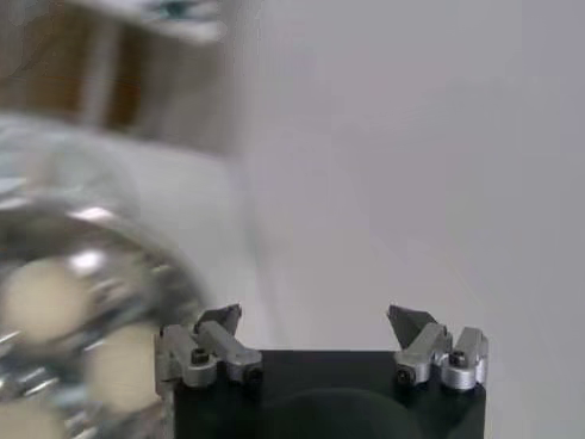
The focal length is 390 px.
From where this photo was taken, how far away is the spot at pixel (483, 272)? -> From where the picture was taken, the spot at pixel (483, 272) is about 36.1 centimetres away.
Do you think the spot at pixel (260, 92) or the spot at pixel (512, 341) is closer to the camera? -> When the spot at pixel (260, 92) and the spot at pixel (512, 341) are compared by distance to the camera, the closer is the spot at pixel (512, 341).
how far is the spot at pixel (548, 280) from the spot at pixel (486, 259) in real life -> The real-world distance between the spot at pixel (486, 259) and the spot at pixel (548, 280) is approximately 5.6 centimetres.
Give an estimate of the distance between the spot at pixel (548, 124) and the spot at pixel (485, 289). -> Between the spot at pixel (548, 124) and the spot at pixel (485, 289), the distance is 15.3 centimetres.
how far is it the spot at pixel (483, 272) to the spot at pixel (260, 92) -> Measured point to point, the spot at pixel (483, 272) and the spot at pixel (260, 92) are 59.9 centimetres apart.
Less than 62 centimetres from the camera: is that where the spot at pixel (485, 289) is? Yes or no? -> yes
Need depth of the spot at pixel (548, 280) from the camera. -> From the viewpoint of this photo, the spot at pixel (548, 280) is 31.2 centimetres away.
